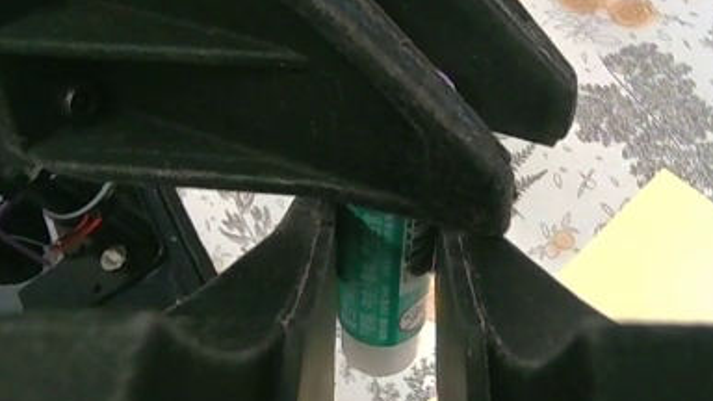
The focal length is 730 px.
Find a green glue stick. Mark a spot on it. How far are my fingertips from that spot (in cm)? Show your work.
Where the fingertips would meet: at (393, 187), depth: about 14.9 cm
Green glue stick: at (385, 251), depth: about 11.6 cm
Ahead = object depth - fingertip depth = 11.6 - 14.9 = -3.3 cm
Right of the fingertips: about -0.1 cm
Down from the fingertips: about 0.6 cm
Total distance = sqrt(ahead^2 + right^2 + down^2) = sqrt((-3.3)^2 + (-0.1)^2 + 0.6^2) = 3.4 cm
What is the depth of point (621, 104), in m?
0.491
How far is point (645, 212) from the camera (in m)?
0.446
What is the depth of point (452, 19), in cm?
11.1
